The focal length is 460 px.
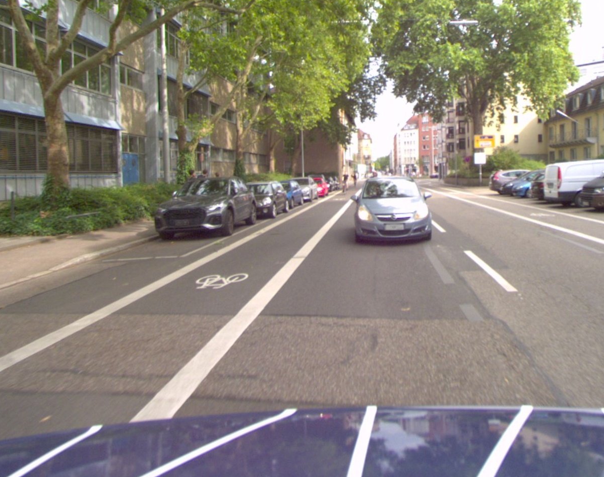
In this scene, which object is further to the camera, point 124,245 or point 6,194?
point 6,194

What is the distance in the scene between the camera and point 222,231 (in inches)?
491

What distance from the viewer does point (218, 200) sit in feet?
43.3

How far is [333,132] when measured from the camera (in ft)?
164

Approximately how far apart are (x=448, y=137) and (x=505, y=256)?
69.9m

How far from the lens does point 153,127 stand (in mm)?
28135

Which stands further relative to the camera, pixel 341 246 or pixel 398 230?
pixel 341 246

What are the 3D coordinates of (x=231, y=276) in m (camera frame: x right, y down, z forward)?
(-1.13, 0.61, 8.39)

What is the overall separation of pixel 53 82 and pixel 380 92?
42.9 metres

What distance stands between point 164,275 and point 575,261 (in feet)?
24.3

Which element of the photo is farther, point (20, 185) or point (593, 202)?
point (20, 185)

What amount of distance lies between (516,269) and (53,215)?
1278 cm

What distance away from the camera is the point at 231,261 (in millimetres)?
9764

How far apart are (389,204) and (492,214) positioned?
25.1 ft

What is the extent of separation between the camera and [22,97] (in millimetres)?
18088

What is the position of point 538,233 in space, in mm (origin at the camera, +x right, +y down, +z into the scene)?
(6115, -87, 11064)

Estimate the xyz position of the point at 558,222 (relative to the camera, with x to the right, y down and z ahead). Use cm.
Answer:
(807, -45, 1334)

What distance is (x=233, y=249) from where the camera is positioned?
11.4m

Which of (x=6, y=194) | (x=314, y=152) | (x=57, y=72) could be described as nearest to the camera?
(x=57, y=72)

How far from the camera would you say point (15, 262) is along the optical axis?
10.7 meters

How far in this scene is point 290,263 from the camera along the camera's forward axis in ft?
29.9

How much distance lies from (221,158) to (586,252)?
36187 millimetres

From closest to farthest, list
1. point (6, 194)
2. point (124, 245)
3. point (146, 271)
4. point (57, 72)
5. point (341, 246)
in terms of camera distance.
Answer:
point (146, 271) → point (341, 246) → point (124, 245) → point (57, 72) → point (6, 194)
